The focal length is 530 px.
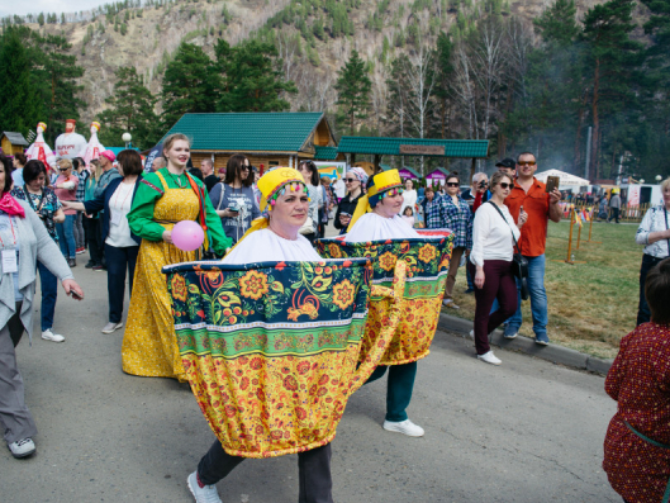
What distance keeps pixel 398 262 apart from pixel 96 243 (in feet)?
29.0

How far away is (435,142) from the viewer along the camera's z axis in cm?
2240

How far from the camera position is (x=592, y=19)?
44769 millimetres

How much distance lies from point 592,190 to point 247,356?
44715mm

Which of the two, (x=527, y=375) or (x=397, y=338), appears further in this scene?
(x=527, y=375)

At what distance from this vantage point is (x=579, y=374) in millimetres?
5505

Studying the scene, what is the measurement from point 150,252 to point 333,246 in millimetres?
2011

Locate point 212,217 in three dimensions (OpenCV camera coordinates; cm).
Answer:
(-113, -31, 483)

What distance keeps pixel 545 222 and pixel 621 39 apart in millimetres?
46976

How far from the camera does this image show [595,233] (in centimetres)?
2111

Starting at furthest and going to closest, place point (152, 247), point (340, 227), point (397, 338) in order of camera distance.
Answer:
point (340, 227)
point (152, 247)
point (397, 338)

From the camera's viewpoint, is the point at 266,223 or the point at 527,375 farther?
the point at 527,375

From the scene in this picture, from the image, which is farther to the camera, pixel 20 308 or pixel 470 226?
pixel 470 226

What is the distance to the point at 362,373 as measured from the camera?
248 cm

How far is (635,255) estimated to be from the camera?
1437 centimetres

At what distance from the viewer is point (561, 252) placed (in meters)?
14.3

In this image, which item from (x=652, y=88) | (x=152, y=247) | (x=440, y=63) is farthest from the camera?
(x=440, y=63)

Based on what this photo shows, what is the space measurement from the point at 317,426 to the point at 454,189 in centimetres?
626

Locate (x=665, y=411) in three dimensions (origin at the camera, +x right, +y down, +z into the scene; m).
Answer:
(1.31, 0.63, 2.11)

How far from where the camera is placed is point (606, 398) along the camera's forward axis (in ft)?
15.9

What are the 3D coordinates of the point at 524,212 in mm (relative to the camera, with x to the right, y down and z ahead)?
(2204, -456, 6139)

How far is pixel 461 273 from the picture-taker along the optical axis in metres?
10.6

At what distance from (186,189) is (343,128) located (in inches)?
2361
